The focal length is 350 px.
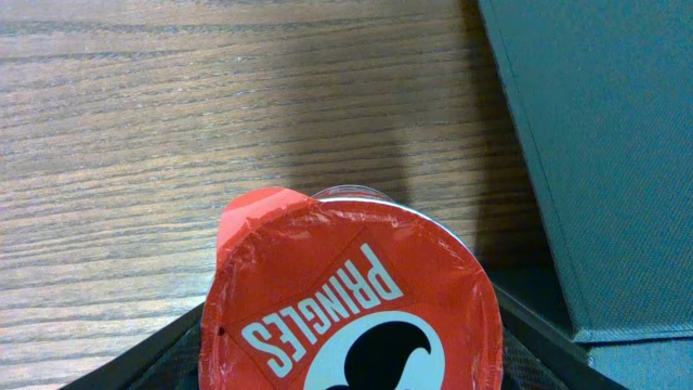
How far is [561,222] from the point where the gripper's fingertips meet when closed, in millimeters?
74

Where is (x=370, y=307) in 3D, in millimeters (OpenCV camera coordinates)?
(5, 25, 78)

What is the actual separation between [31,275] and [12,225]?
27 millimetres

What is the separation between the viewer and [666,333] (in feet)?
0.325

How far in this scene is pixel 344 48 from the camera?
0.171 meters

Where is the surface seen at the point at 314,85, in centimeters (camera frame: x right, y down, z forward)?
(-1.7, -5.4, 17.2)

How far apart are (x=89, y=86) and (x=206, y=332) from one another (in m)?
0.160

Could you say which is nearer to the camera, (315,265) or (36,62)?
(315,265)

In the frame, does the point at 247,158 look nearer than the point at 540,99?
No

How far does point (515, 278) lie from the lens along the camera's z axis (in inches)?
6.72

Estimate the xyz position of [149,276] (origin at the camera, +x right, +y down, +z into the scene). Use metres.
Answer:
(-0.100, 0.041, 0.176)

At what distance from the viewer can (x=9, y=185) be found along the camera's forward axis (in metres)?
0.173

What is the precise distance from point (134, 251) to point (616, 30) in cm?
23.7

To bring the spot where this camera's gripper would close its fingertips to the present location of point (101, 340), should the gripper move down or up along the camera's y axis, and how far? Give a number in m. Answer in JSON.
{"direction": "down", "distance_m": 0.041}

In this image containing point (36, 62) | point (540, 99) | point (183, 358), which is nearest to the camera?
point (183, 358)

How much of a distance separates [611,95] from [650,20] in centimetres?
4.3

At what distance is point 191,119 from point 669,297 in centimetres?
19.7

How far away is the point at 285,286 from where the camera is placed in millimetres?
76

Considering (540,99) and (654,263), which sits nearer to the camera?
(654,263)

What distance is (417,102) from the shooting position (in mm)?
173

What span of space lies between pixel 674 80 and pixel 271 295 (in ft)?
0.522

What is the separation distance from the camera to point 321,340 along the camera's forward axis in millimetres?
78

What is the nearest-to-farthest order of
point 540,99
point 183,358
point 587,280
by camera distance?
point 183,358 < point 587,280 < point 540,99

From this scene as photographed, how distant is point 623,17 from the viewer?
5.56 inches

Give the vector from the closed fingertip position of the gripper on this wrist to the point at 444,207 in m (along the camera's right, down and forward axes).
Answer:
(0.049, -0.028, 0.081)

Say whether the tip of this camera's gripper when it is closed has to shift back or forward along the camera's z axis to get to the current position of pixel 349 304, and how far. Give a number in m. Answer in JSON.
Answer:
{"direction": "back", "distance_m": 0.018}

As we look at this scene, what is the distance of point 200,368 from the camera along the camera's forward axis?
7.5 cm
